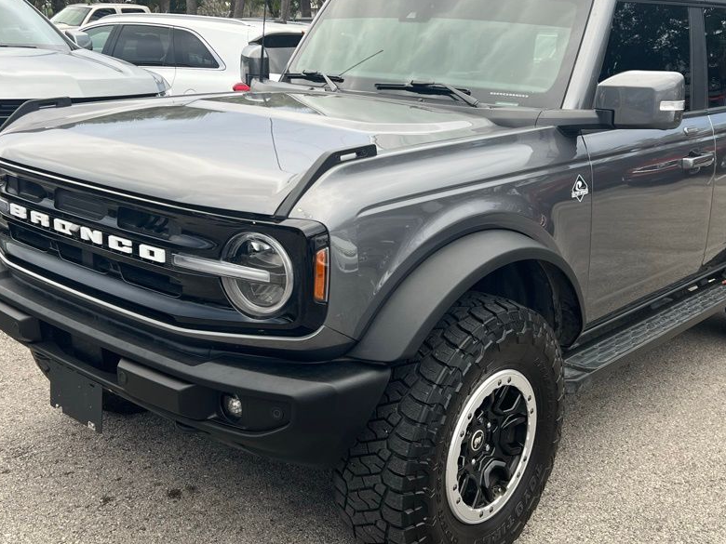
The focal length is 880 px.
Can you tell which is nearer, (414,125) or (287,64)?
(414,125)

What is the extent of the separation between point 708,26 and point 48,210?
300 cm

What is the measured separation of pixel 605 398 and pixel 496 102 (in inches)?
65.3

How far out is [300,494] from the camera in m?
3.26

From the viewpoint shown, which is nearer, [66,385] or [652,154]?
[66,385]

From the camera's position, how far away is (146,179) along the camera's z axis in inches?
98.8

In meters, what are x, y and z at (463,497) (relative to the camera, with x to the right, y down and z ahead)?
(0.31, 0.70, 2.75)

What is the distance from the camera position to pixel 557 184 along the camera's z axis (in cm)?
304

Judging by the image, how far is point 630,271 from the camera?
11.6 ft

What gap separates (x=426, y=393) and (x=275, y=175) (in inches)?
29.5

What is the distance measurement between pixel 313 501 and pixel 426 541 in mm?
729

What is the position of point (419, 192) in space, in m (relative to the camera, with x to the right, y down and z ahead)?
(0.16, -0.23, 2.55)

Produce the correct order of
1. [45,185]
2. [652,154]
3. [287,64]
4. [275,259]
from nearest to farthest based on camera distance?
[275,259]
[45,185]
[652,154]
[287,64]

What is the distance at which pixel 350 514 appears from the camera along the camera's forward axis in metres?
2.61

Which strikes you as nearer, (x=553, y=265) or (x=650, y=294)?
(x=553, y=265)

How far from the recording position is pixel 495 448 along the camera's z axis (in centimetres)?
284

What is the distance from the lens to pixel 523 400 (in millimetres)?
2874

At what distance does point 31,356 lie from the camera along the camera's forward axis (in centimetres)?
448

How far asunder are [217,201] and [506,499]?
1364 mm

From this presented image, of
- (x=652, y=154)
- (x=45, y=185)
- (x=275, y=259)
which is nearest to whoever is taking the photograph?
(x=275, y=259)

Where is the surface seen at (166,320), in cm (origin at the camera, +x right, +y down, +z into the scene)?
(-56, 14, 253)

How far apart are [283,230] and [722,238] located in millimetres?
2706

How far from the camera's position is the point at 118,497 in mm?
3223
